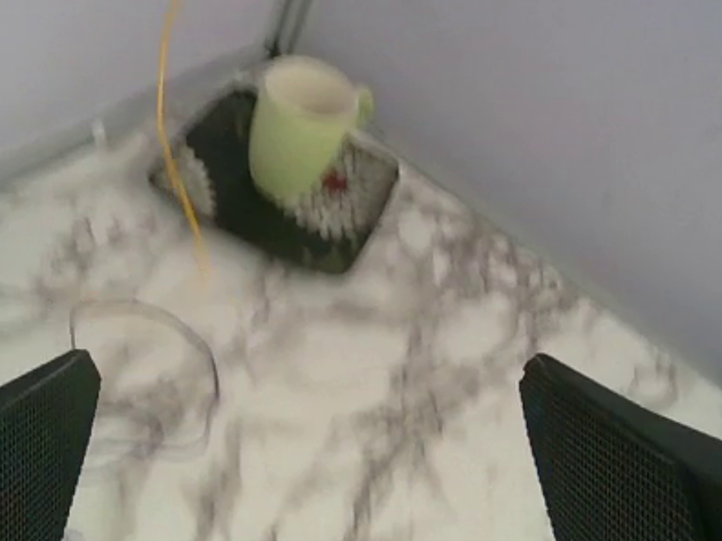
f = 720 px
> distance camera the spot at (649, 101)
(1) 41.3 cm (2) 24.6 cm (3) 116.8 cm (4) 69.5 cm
4
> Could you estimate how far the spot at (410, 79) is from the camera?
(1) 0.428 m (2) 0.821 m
2
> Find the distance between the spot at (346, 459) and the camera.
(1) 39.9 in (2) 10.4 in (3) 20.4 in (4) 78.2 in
3
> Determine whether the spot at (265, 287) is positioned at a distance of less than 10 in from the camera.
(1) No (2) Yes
1
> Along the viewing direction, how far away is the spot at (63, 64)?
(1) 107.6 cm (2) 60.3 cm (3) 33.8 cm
2
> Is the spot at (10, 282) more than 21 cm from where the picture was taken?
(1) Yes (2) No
1
